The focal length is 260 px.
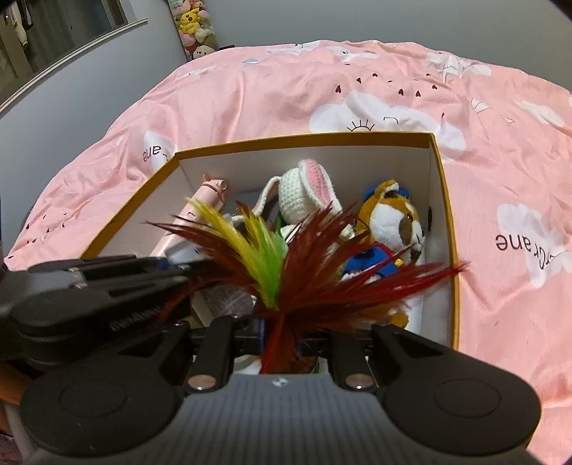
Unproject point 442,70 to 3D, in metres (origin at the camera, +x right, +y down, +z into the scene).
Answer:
(0.411, -0.435, 0.486)

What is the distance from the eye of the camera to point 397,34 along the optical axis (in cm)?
126.9

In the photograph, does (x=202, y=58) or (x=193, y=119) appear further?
(x=202, y=58)

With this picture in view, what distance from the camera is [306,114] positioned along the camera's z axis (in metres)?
0.39

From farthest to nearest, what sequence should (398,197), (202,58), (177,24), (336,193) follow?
1. (177,24)
2. (202,58)
3. (336,193)
4. (398,197)

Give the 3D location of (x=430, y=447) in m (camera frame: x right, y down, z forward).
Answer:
(0.027, 0.038, 0.032)

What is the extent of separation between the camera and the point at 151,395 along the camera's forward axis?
0.155ft

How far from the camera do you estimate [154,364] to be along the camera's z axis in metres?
0.06

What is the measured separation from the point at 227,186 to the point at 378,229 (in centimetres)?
19.3

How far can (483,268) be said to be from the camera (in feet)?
0.59

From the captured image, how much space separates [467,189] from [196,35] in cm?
209.9

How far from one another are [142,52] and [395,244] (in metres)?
1.96

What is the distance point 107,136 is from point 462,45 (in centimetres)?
205.9

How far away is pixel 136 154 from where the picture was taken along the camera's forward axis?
1.265ft

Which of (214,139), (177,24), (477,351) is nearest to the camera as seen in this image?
(477,351)

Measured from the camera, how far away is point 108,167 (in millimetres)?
429

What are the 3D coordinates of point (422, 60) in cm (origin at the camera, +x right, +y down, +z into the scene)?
(37.9, -48.7, 52.4)

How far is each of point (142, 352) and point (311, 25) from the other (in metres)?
2.06

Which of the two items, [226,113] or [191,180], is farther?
[226,113]

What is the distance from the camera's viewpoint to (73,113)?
993 millimetres

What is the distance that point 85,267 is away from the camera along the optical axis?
0.453ft

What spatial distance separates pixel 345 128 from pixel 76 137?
4.732ft

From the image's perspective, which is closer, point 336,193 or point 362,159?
point 362,159
